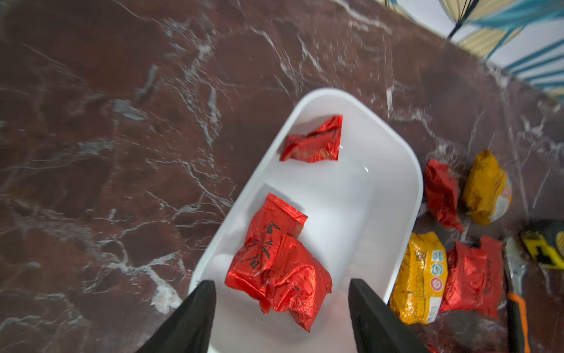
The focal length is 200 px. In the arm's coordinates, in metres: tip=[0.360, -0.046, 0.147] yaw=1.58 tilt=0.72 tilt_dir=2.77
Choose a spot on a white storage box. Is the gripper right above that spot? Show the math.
White storage box: pixel (359, 195)
Going straight down, the gripper lands at: (248, 252)
Error right in the image ≈ 0.150 m
Error up in the image ≈ 0.057 m
Image right, in the arm's axes = (cos(yaw), sin(yaw)) = (cos(1.58), sin(1.58)) = (-0.009, 1.000)
Image up, in the arm's axes = (-sin(yaw), cos(yaw)) = (-1.000, -0.009)
Move = error right × image right + error up × image up = 0.150 × (-0.009, 1.000) + 0.057 × (-1.000, -0.009) = (-0.058, 0.149) m
Goal = tip + move = (0.360, -0.046) + (-0.058, 0.149) = (0.302, 0.103) m
Distance to move = √((-0.058)² + 0.149²) = 0.160 m
Lined up (within 0.02 m)? 0.160 ≥ 0.02, so no
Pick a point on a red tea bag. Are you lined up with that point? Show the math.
Red tea bag: pixel (441, 184)
Going straight down, the gripper lands at: (248, 252)
Error right in the image ≈ 0.262 m
Error up in the image ≈ 0.072 m
Image right, in the arm's axes = (cos(yaw), sin(yaw)) = (cos(1.58), sin(1.58)) = (-0.009, 1.000)
Image up, in the arm's axes = (-sin(yaw), cos(yaw)) = (-1.000, -0.009)
Move = error right × image right + error up × image up = 0.262 × (-0.009, 1.000) + 0.072 × (-1.000, -0.009) = (-0.074, 0.261) m
Goal = tip + move = (0.360, -0.046) + (-0.074, 0.261) = (0.286, 0.215) m
Distance to move = √((-0.074)² + 0.261²) = 0.271 m
Lined up (within 0.02 m)? 0.271 ≥ 0.02, so no
